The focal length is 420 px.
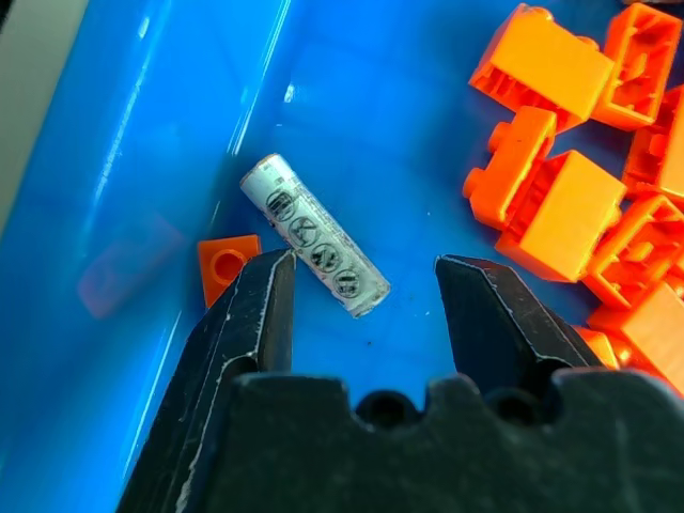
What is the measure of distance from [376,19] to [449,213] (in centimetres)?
6.8

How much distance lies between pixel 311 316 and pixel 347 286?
1.8 cm

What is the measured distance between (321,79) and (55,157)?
0.087 meters

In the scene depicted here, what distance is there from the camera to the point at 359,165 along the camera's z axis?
5.45 inches

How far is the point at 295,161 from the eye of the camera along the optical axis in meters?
0.136

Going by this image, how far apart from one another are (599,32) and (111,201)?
0.160 m

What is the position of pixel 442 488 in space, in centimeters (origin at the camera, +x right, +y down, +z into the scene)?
(1.2, 2.7, 4.8)

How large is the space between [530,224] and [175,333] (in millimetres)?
107

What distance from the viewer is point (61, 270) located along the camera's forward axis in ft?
0.251

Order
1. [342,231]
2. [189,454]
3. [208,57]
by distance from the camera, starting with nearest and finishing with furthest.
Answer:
[189,454]
[208,57]
[342,231]

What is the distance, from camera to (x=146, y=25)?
77mm

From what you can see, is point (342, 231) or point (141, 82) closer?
point (141, 82)

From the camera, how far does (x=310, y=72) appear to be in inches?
5.39

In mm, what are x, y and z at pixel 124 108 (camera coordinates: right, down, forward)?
(-39, -27, 76)

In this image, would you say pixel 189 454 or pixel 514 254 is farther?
pixel 514 254

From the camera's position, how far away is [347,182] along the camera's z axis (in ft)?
0.453

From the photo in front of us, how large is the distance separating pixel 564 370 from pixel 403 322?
7.5 cm

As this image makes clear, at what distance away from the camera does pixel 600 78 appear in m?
0.120

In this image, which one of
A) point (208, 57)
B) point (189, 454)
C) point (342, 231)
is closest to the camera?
point (189, 454)

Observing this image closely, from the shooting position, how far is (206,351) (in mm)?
67

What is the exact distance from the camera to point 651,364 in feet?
0.409

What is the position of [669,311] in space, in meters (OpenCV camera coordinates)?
(0.099, 0.016, 0.125)

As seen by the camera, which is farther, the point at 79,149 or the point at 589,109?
the point at 589,109
